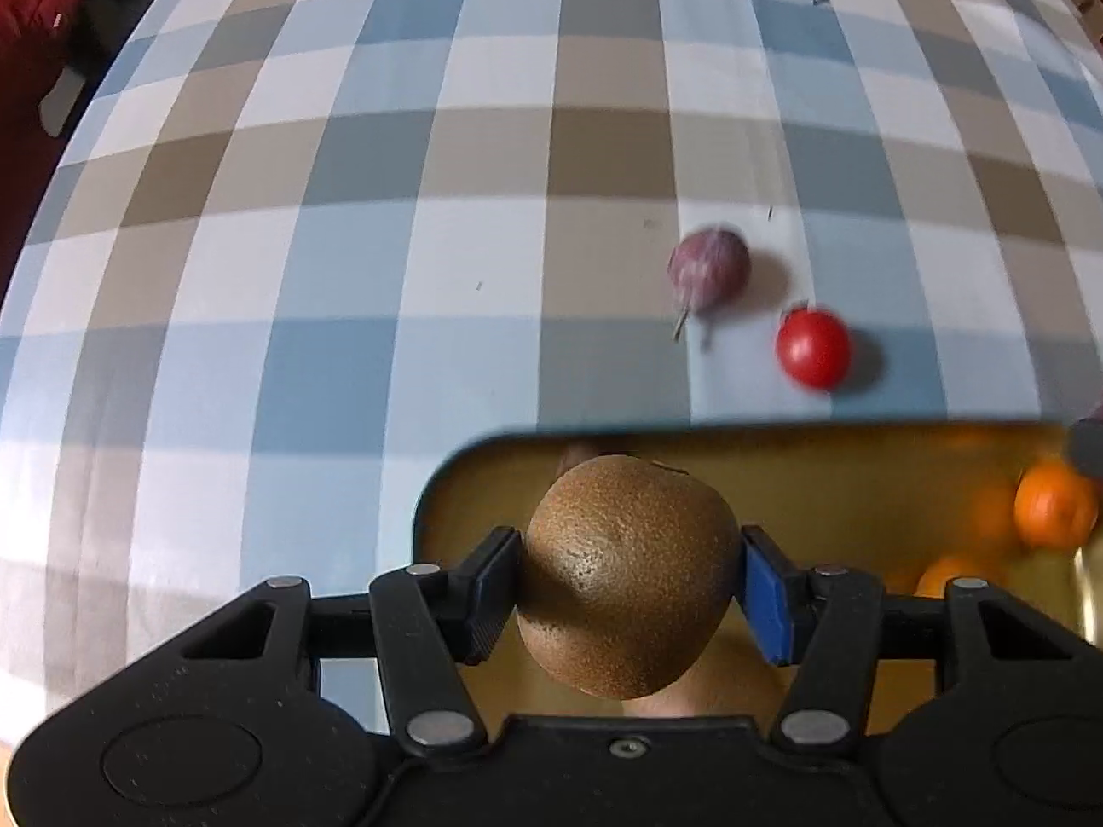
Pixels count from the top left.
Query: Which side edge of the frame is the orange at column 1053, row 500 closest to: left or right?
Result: Right.
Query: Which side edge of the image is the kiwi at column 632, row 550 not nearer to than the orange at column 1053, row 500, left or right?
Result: Right.
